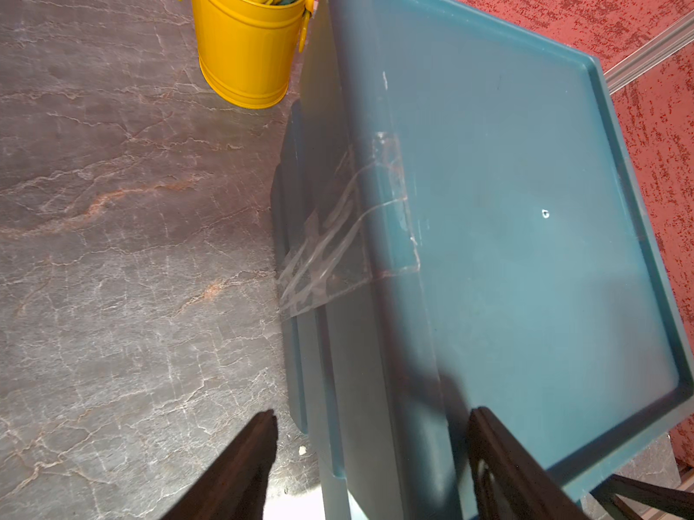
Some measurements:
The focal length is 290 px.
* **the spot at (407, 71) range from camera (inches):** 5
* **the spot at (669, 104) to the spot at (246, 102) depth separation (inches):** 7
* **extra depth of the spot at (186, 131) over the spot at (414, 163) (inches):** 8
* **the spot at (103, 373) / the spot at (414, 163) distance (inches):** 11
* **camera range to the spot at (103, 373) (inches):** 10
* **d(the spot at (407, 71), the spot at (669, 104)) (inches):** 29
